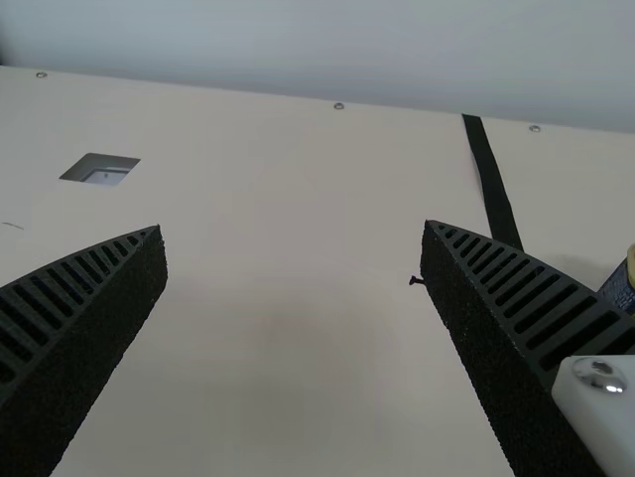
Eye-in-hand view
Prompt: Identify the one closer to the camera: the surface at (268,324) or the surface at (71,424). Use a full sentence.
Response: Out of the surface at (268,324) and the surface at (71,424), closest to the camera is the surface at (71,424).

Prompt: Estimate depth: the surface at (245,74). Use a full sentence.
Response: The distance between the lens and the surface at (245,74) is 58.2 cm.

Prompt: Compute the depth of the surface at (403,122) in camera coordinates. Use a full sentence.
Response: As far as I can tell, the surface at (403,122) is 50.0 cm from the camera.

